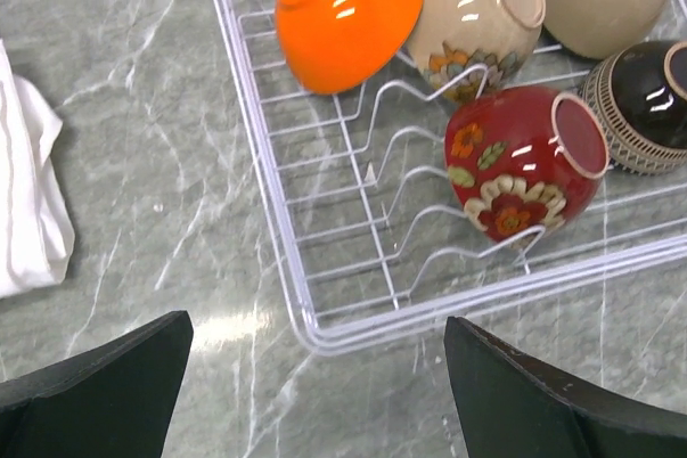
gripper tip distance to the rack near column 379, row 254 = 20.8 centimetres.
the white cloth near column 23, row 237 L-R distance from jaws = Left by 21.6 centimetres.
gap fingertips the orange bowl near column 337, row 40 = 22.3 centimetres.
end effector advance needed to reach the white cloth near column 23, row 237 = 13.3 centimetres.
